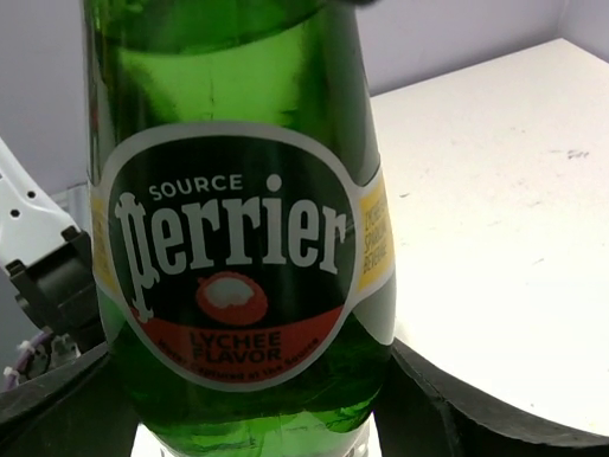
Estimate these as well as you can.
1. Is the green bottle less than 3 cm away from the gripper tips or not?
no
